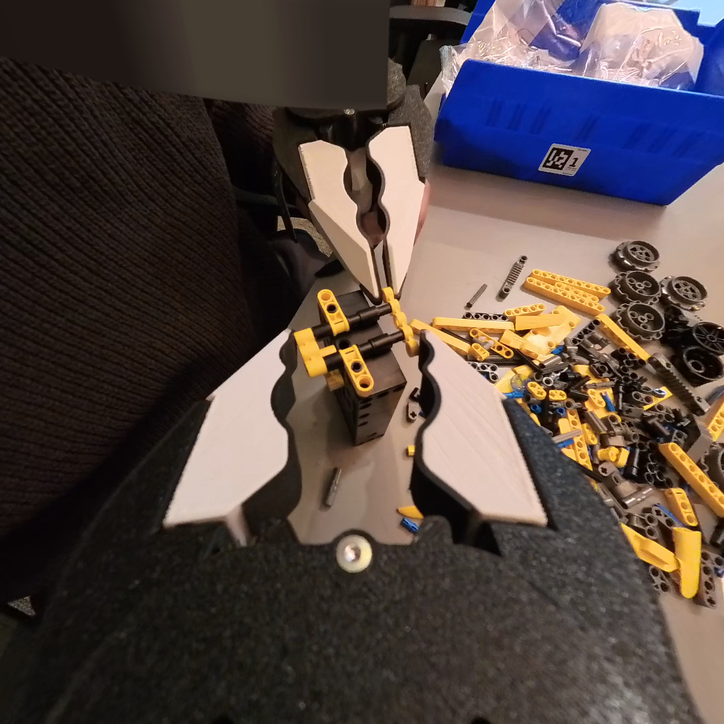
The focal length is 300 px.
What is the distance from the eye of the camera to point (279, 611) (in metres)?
0.045

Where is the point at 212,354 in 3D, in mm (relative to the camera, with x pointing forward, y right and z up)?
(225, -110, 5)

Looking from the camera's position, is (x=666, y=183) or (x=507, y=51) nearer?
(x=666, y=183)

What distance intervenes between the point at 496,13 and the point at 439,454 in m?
0.552

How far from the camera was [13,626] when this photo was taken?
0.225 m

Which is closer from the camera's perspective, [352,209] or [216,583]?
[216,583]

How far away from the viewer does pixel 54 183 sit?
142mm

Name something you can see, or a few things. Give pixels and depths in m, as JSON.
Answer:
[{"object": "assembly", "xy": [337, 344], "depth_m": 0.143}, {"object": "yellow beam", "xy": [399, 321], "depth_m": 0.147}]

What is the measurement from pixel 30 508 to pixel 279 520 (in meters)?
0.185

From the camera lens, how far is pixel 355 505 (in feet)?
0.679

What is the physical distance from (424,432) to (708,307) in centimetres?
38.3

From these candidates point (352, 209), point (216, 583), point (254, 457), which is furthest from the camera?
point (352, 209)

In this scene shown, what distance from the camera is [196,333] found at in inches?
8.39

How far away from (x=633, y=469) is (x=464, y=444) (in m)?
0.217

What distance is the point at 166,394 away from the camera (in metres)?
0.201

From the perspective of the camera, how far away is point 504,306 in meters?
0.285

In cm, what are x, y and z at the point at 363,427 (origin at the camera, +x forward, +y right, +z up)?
(18.2, 0.1, -3.9)

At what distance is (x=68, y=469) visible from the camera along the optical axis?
0.164m
